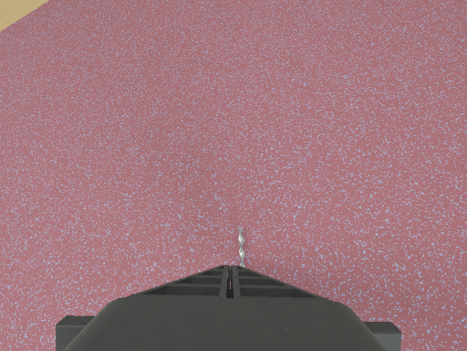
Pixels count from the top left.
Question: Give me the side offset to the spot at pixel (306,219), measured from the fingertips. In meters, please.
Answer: Right: 0.052 m.

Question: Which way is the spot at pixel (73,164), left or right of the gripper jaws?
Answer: Left.

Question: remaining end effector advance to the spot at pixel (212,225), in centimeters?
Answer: Around 2.6 cm.

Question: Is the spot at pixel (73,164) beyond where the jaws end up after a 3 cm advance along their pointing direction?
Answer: Yes.

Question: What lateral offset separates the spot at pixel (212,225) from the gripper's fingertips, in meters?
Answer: Left: 0.014 m.

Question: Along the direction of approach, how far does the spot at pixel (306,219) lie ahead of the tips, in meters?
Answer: Around 0.017 m.

